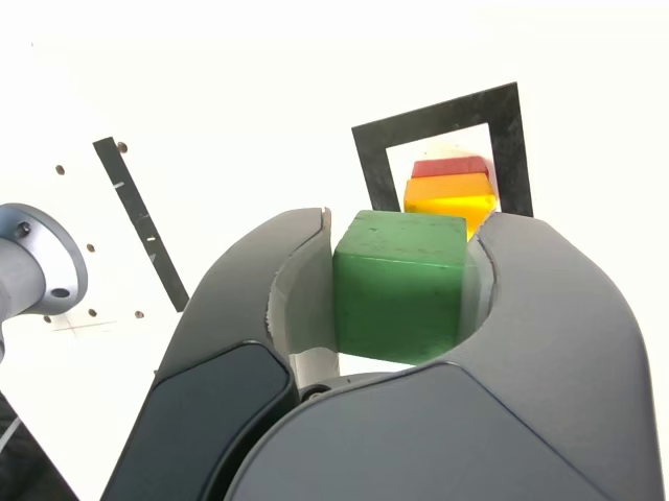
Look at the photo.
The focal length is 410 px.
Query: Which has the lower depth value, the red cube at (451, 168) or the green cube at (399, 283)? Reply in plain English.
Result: the green cube
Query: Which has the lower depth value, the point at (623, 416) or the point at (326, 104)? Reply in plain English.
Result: the point at (623, 416)
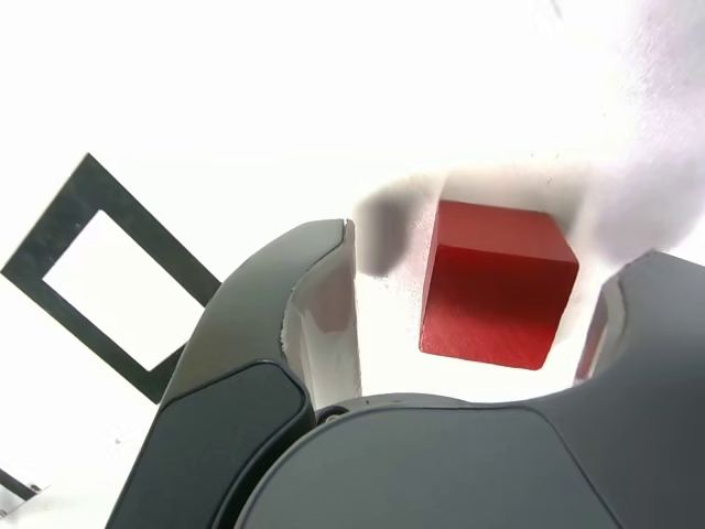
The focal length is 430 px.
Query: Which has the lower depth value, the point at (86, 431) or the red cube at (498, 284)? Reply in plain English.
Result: the red cube at (498, 284)
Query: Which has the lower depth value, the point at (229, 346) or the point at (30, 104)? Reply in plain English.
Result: the point at (229, 346)
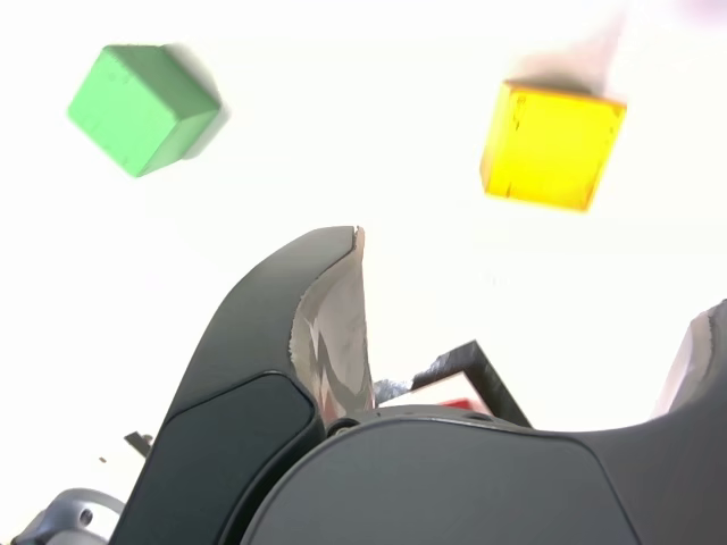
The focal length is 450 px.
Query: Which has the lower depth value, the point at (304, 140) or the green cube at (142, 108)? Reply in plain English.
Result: the green cube at (142, 108)
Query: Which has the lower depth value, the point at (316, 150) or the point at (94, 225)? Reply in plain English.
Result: the point at (316, 150)
